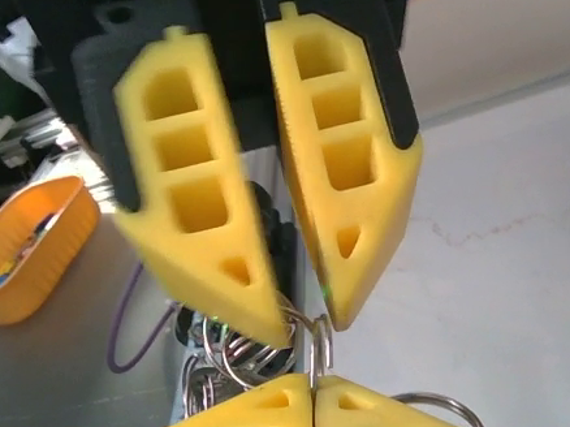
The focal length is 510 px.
Input: How far does the camera sit from the spot at pixel <428, 22>?
Output: roughly 647 mm
Input: At what distance from the camera does the spot at pixel <561, 197> appear?
Output: roughly 467 mm
Input: Say the depth of the spot at pixel <124, 219>.
Output: roughly 99 mm
